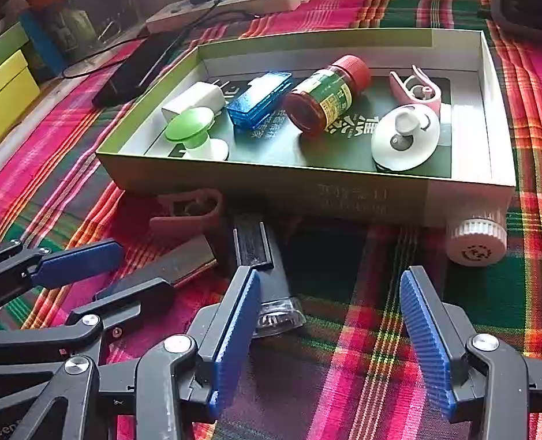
How far off is the red-capped bottle at (326, 93) from whoever took this picture? A rough figure will do.
0.20 meters or so.
the depth at the point at (163, 158)? A rough figure will do.
It's roughly 0.19 meters from the lens.
How far apart are the white ribbed cap at (476, 240) and the red-capped bottle at (326, 93) in real space, point to point? A rough figure will do.
approx 0.12 meters
Please report the distance between the lens and the point at (361, 356). A rough figure will do.
It's 0.13 meters away.
What is the Euclidean distance between the point at (428, 18) and the point at (527, 35)? A rough figure will do.
Roughly 0.11 meters.
